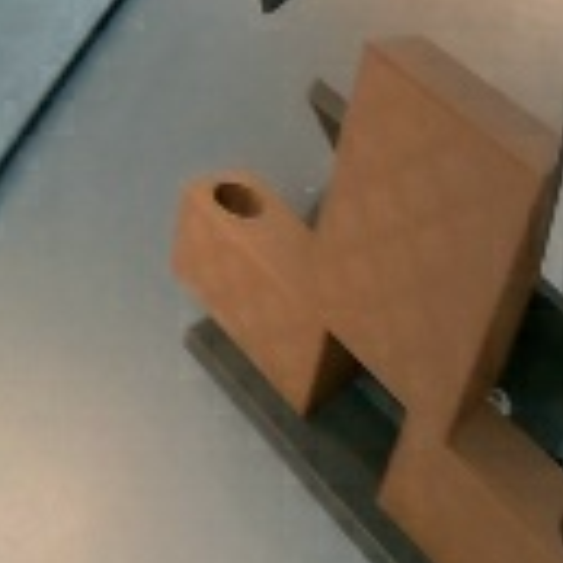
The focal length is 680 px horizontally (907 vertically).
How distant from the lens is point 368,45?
0.189 meters

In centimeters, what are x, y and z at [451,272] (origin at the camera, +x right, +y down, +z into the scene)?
(4.7, -0.2, 18.5)

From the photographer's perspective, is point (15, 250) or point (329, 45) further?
point (15, 250)

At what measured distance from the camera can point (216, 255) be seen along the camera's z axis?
25.1 cm

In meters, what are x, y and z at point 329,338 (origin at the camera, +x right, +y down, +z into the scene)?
(0.016, 0.014, 0.226)

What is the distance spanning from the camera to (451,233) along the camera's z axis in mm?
183

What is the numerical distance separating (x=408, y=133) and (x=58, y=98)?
0.231 meters

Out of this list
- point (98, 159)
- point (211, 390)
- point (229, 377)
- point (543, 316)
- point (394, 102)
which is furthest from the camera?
point (98, 159)

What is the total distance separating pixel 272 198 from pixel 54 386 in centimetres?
12.3

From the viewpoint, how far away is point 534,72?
0.883ft

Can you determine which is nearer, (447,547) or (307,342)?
(447,547)

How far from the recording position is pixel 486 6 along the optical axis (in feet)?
0.935

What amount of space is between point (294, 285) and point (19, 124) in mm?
190

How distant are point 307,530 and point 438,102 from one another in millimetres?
137

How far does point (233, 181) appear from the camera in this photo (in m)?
0.268

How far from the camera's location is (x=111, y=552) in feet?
0.940

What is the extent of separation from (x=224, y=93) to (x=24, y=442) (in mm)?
146

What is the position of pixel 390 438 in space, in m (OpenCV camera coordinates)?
(0.040, 0.042, 0.244)

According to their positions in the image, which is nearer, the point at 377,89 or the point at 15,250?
the point at 377,89

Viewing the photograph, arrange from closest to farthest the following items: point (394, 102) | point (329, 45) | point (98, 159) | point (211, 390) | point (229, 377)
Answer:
1. point (394, 102)
2. point (229, 377)
3. point (211, 390)
4. point (329, 45)
5. point (98, 159)

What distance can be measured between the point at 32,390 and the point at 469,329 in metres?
0.212

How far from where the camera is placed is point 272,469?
0.270m

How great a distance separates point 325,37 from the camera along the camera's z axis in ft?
1.020
